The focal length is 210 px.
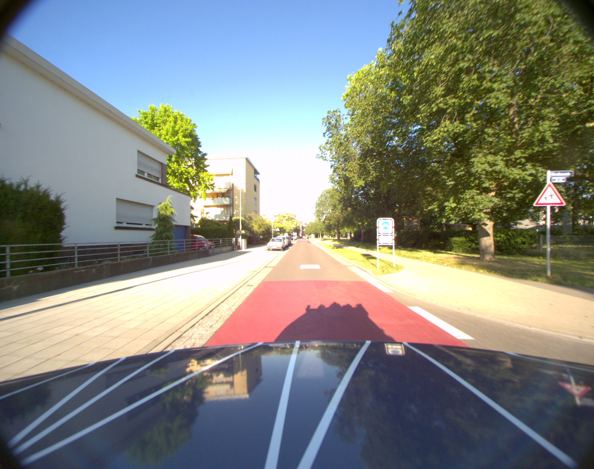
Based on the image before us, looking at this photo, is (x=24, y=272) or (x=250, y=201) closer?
(x=24, y=272)

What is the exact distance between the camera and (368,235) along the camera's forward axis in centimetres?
3065

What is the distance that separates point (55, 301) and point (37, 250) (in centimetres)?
154

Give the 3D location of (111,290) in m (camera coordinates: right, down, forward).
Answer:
(-5.49, 1.57, 6.15)

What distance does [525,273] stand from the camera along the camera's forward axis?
7271 mm

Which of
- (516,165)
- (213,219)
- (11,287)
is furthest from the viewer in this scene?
(213,219)

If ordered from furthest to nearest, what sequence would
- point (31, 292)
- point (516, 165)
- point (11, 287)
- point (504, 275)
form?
point (516, 165)
point (504, 275)
point (31, 292)
point (11, 287)

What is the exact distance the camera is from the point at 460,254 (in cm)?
1255

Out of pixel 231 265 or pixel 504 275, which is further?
pixel 231 265

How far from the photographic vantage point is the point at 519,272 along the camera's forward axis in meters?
7.49

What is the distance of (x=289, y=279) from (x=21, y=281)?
7404 mm

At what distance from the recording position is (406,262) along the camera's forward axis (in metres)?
11.3

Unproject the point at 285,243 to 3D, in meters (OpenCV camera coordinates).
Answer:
(-1.51, 0.76, 24.74)

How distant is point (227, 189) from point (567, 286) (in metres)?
37.0

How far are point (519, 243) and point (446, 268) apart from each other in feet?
18.0

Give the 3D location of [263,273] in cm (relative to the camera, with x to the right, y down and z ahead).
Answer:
(-170, 176, 1013)

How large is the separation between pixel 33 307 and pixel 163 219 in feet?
26.2

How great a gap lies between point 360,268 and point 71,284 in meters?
10.5

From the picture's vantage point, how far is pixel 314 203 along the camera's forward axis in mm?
48118

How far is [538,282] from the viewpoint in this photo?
632 cm

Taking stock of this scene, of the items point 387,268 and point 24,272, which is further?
point 387,268

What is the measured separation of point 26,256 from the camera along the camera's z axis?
5.34m

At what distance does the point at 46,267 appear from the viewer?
19.2 ft
